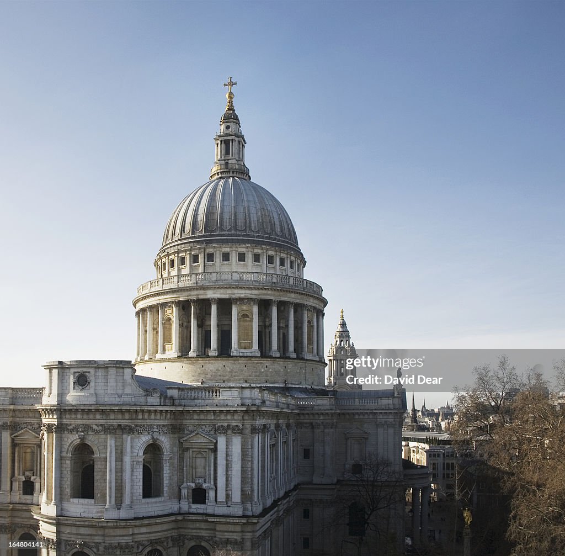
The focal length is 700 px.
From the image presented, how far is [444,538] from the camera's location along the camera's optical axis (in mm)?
71500

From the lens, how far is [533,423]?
48.5m

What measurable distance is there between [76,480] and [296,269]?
3552 cm

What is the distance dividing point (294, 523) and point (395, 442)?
37.7 feet

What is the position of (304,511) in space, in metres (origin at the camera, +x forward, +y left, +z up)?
(63.03, -2.00, -20.89)

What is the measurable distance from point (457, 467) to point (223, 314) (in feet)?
84.5

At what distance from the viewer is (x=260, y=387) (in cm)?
5088

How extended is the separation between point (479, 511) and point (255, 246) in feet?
106

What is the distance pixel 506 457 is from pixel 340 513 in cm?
1858

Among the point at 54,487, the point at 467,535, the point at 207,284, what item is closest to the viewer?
the point at 467,535

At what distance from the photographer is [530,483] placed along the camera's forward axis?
148 feet

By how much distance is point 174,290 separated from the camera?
6856 cm

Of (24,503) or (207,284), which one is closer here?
(24,503)

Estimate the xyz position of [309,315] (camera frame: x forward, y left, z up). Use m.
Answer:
(73.56, -2.86, -3.93)

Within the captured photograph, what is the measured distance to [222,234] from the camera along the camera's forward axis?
71438 mm

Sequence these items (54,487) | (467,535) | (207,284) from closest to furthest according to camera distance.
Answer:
(467,535), (54,487), (207,284)

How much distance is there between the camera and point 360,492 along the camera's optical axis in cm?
6294

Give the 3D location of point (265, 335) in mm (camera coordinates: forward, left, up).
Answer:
(69188, 1711, -5651)

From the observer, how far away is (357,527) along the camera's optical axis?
63125 mm

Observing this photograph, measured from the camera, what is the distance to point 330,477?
63.0 meters

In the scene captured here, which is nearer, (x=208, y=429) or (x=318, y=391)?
(x=208, y=429)

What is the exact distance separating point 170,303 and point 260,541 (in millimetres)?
28304
